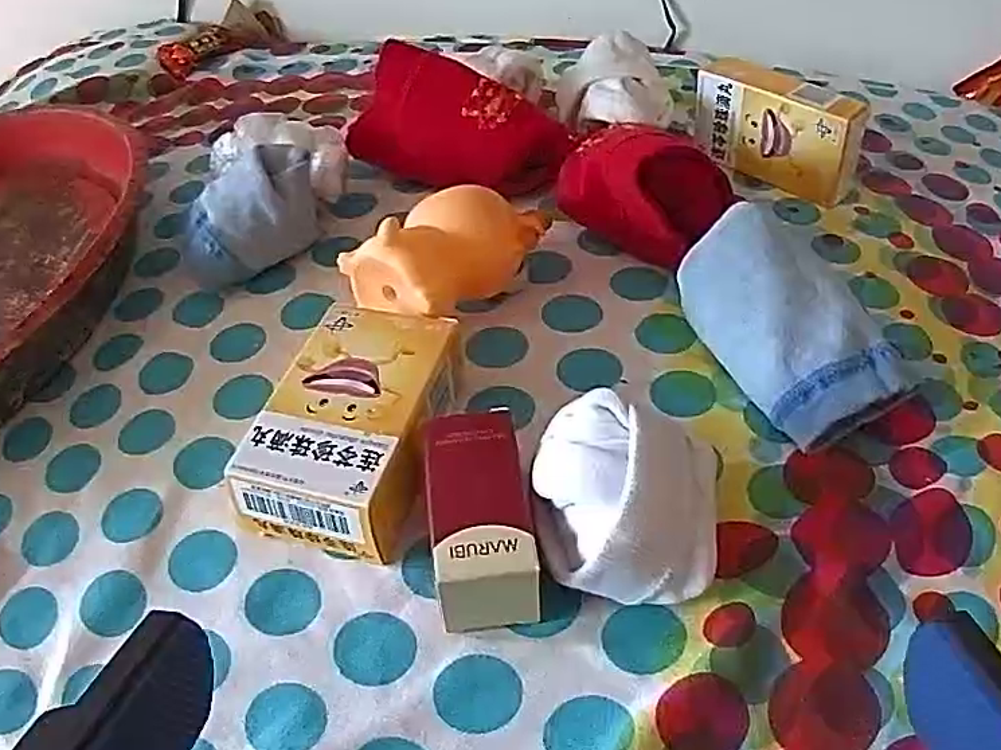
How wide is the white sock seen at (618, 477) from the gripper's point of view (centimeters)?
5.0
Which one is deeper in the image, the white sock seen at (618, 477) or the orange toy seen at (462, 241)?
orange toy
